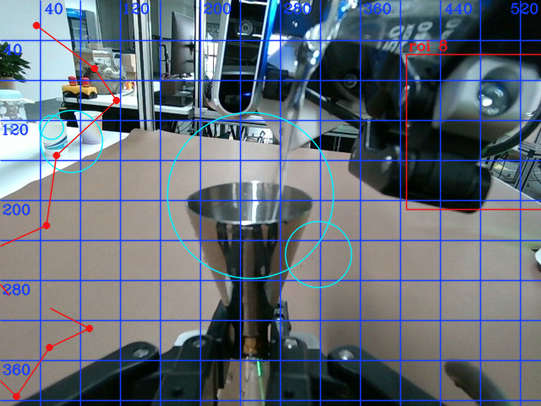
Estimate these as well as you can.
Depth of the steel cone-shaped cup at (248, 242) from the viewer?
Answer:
4.2 in
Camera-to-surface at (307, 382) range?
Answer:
3.6 in
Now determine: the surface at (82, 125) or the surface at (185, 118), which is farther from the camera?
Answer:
The surface at (185, 118)
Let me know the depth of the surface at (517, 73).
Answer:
4.6 in
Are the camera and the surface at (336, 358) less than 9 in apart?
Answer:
Yep
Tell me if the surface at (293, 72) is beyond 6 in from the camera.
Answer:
Yep
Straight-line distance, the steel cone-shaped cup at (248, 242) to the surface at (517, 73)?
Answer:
4.5 in
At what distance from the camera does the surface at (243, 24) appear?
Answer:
8.3 in
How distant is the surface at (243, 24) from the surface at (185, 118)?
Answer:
62.4 in
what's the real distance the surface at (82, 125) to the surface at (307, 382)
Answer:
42.6 in
